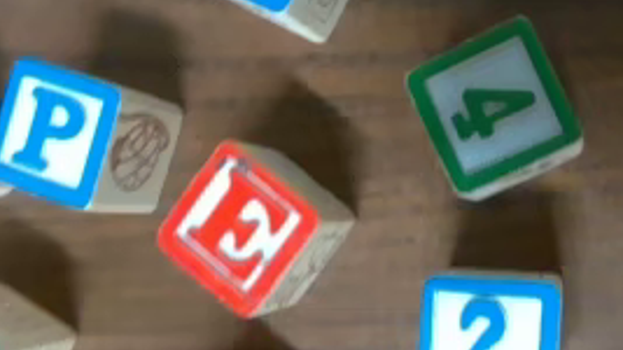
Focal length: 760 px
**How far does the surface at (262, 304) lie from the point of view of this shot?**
0.175 m.

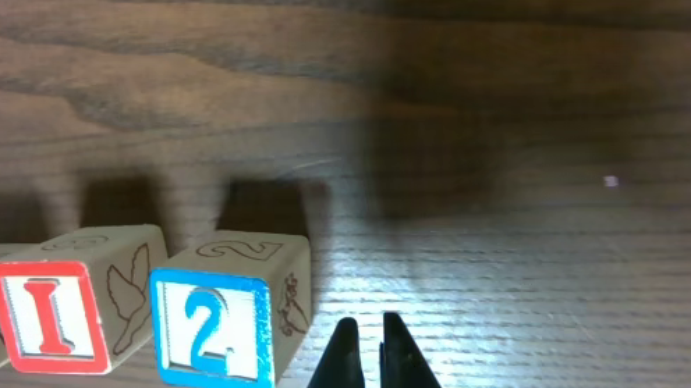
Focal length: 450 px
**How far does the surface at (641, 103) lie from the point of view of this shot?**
0.102 m.

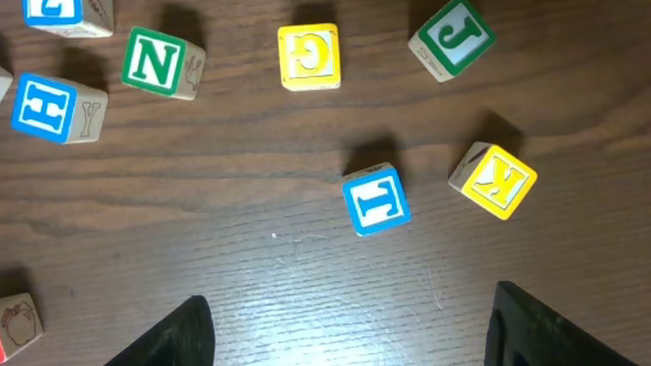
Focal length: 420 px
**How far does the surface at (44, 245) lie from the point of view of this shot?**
0.261 m.

